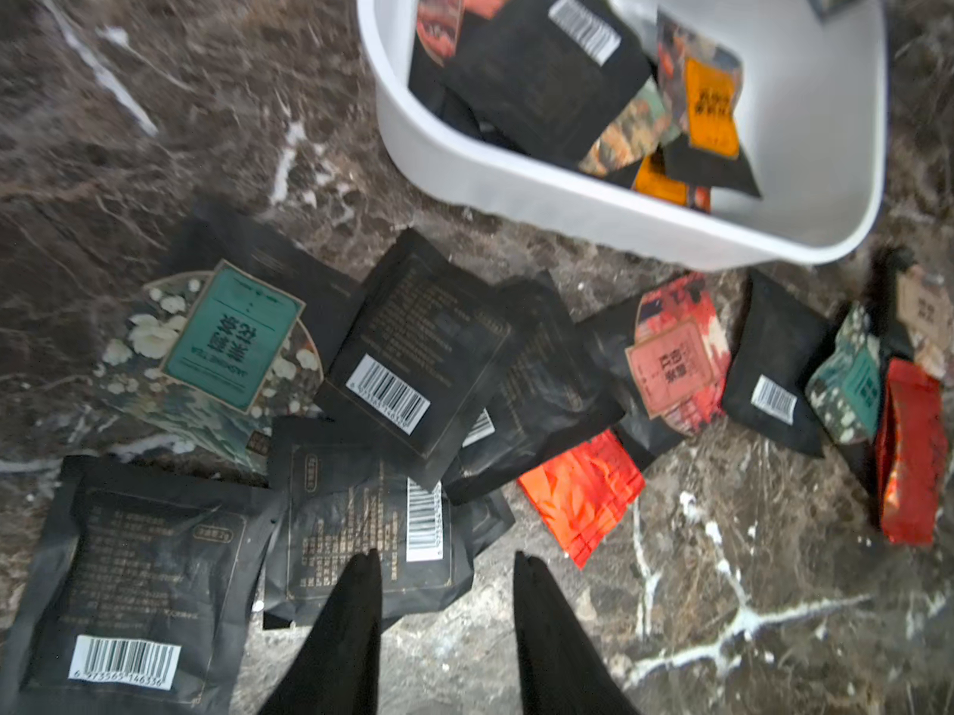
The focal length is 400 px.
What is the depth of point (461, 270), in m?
0.193
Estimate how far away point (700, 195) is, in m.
0.231
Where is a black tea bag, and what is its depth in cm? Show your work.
Position in the image: (786, 336)
Edges: (770, 438), (799, 301)
Apparent span = sqrt((799 - 770)^2 + (438 - 301)^2) = 140 px
Real span: about 8.3 cm
Depth = focal length * real span / apparent span = 400 * 8.3 / 140 = 23.7 cm
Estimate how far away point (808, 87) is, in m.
0.212
